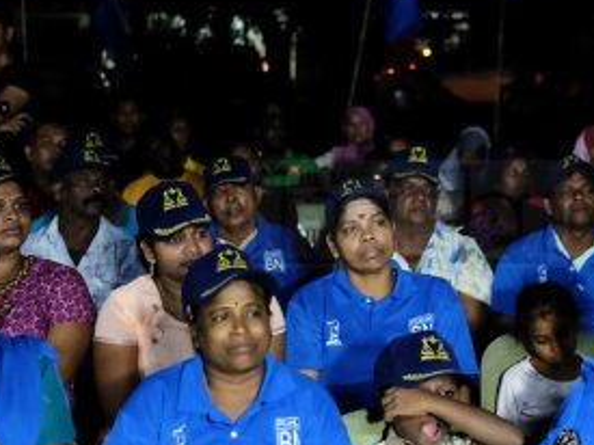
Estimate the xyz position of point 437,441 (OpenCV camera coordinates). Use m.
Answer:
(0.46, 0.71, 4.39)

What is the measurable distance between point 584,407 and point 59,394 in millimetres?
1634

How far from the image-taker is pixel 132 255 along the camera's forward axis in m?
6.64

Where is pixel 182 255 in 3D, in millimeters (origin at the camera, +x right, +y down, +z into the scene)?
(-431, 127, 5179)

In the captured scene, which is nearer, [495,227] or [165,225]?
[165,225]

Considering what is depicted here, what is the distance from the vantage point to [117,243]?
6613mm

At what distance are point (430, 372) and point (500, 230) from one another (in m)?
4.86

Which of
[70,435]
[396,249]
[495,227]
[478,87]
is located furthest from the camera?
[478,87]

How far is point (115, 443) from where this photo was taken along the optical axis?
4205 millimetres

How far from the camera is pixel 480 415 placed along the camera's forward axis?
170 inches

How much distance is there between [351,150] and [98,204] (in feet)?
15.4

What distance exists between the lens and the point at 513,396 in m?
5.39

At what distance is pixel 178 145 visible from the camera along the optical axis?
9.64 metres

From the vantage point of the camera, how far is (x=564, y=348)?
5.41 metres

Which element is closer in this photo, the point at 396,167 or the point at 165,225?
the point at 165,225

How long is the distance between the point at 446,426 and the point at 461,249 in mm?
2045

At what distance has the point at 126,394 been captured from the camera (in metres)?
5.22

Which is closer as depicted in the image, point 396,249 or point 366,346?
point 366,346

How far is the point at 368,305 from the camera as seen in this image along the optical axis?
5419 mm

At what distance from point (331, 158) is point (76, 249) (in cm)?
489

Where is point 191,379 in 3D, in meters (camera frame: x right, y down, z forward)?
(-0.33, 0.49, 4.31)

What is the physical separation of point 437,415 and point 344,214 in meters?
1.32

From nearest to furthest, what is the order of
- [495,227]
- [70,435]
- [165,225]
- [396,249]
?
[70,435], [165,225], [396,249], [495,227]
